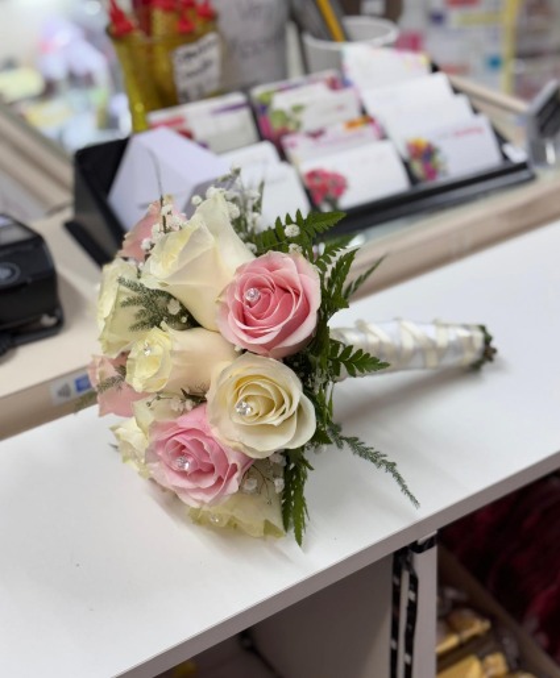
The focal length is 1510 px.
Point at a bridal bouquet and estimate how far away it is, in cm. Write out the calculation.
Pixel: (244, 356)
Edges: (165, 198), (299, 541)
Size in pixels = √((299 − 165)² + (541 − 198)²) = 368 px
Actual size ≈ 22.7 cm
Depth = focal length × actual size ÷ size in pixels = 1510 × 22.7 ÷ 368 = 93.1 cm
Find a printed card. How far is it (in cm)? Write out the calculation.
Pixel: (355, 177)
Edges: (305, 184), (403, 166)
Size in pixels = √((403 − 305)² + (184 − 166)²) = 100 px
Actual size ≈ 8.3 cm
Depth = focal length × actual size ÷ size in pixels = 1510 × 8.3 ÷ 100 = 125.3 cm
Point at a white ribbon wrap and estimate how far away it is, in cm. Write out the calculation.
Pixel: (415, 342)
Edges: (331, 336), (484, 348)
Size in pixels = √((484 − 331)² + (348 − 336)²) = 153 px
Actual size ≈ 10.5 cm
Depth = focal length × actual size ÷ size in pixels = 1510 × 10.5 ÷ 153 = 103.6 cm
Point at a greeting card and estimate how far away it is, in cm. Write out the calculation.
Pixel: (211, 121)
Edges: (148, 117), (256, 127)
Size in pixels = √((256 − 148)² + (127 − 117)²) = 108 px
Actual size ≈ 9.2 cm
Depth = focal length × actual size ÷ size in pixels = 1510 × 9.2 ÷ 108 = 128.6 cm
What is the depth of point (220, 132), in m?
1.278
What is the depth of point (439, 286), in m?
1.177
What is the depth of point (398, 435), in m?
1.020
